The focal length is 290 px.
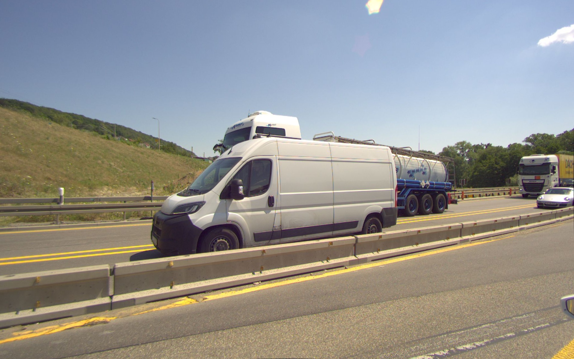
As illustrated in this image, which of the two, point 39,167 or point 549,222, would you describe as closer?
point 549,222

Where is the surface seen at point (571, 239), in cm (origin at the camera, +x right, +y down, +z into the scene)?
(752, 148, 783)

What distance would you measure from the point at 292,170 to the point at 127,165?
36657 mm

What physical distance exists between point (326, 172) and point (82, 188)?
1984cm

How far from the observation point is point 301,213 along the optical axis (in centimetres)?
626

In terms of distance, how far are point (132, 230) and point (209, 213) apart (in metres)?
4.56

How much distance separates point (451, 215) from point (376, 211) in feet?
26.0

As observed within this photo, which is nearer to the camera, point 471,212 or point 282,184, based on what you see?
point 282,184

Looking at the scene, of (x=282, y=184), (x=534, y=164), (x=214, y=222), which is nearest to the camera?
(x=214, y=222)

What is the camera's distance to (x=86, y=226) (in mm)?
9271

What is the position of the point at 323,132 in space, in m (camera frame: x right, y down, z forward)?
(1.51, -2.03, 12.80)

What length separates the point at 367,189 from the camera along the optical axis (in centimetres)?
740

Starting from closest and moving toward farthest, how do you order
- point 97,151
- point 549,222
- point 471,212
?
point 549,222
point 471,212
point 97,151

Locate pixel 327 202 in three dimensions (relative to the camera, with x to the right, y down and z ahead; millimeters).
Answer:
(868, 440, 6650)

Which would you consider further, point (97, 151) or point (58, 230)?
point (97, 151)

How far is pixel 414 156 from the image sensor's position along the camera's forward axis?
1520 centimetres

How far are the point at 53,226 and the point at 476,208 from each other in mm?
19035

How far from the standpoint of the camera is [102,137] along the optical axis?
4414 centimetres

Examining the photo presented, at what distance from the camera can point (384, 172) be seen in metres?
7.78

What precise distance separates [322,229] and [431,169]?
37.9 feet

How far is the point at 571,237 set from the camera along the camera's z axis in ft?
27.3

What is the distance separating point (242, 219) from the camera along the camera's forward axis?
5.46m

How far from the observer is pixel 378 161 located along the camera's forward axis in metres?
7.68
